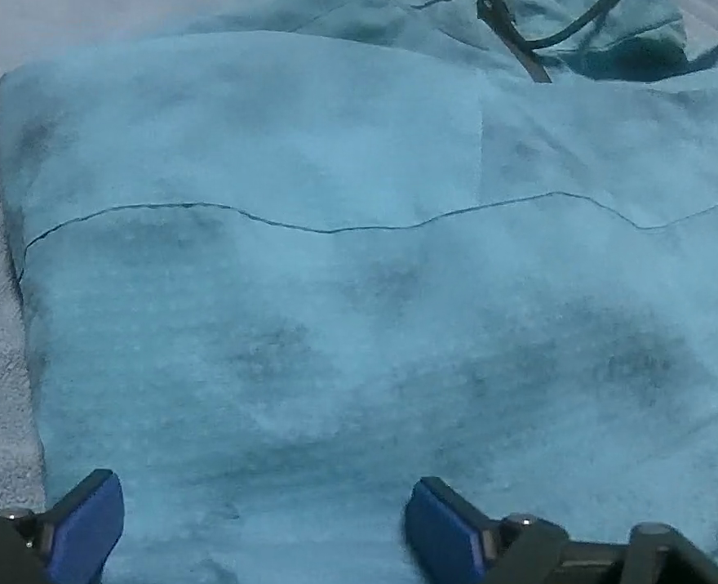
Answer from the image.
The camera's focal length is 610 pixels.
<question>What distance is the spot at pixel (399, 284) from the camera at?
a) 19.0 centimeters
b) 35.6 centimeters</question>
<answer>a</answer>
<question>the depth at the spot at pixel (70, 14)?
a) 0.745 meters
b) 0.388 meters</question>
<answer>b</answer>
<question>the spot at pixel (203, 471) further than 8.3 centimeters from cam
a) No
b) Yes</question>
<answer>b</answer>
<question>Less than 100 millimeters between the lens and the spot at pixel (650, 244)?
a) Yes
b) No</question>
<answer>b</answer>
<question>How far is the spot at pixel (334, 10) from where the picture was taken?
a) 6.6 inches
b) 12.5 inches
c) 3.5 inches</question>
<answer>b</answer>
